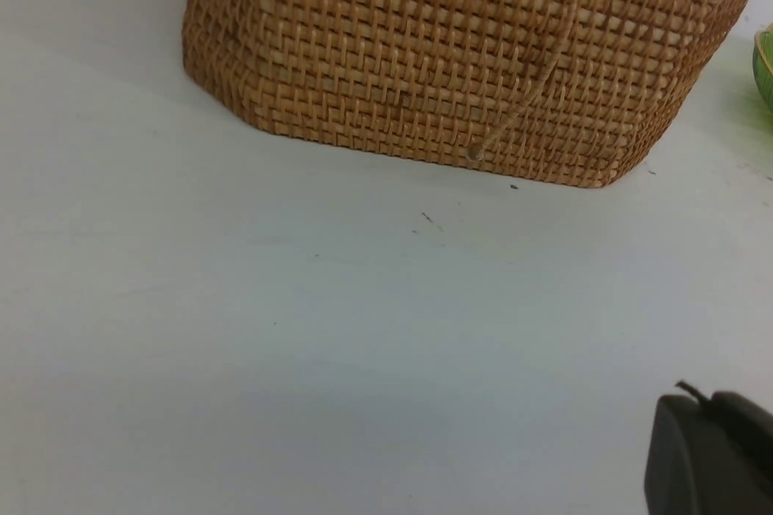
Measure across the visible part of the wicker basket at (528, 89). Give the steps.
Actual size ≈ 22.7 cm
Edge pixels: (211, 93), (687, 93)
Size in the image = 687 - 211 = 476 px
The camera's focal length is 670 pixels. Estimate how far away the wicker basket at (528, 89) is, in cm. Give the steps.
Depth = focal length · actual size / size in the image = 670 · 22.7 / 476 = 32.0 cm
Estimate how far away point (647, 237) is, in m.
0.37
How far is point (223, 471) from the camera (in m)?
0.20
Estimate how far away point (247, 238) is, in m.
0.27
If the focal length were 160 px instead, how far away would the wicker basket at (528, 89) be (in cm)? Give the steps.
Depth = focal length · actual size / size in the image = 160 · 22.7 / 476 = 7.6 cm
